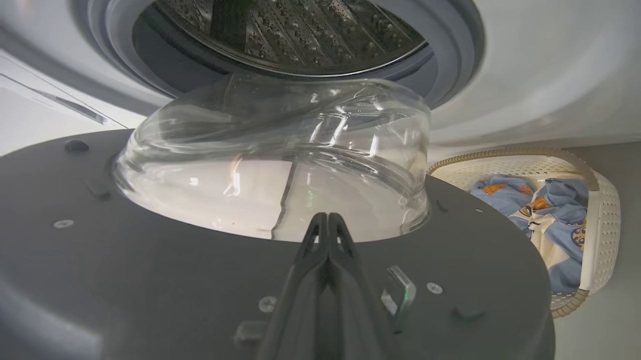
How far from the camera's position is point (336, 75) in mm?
419

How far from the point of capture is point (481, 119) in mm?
279

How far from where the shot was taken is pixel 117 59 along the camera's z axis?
18.2 cm

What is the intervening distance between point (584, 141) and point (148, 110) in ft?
1.724

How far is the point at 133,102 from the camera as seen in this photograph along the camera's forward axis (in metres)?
0.276

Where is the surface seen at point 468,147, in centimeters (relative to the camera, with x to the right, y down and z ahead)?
(24.6, -4.7, 41.2)

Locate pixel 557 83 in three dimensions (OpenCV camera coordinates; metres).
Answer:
(0.171, -0.066, 0.173)

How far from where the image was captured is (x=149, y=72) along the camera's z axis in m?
0.208

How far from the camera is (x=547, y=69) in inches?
6.20

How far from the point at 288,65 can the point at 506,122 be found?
0.315 meters

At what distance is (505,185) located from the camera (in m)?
0.469

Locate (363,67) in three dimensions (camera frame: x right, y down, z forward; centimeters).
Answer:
(7.2, -17.9, 41.3)

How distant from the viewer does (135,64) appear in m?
0.193

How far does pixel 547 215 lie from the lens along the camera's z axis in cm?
37.5
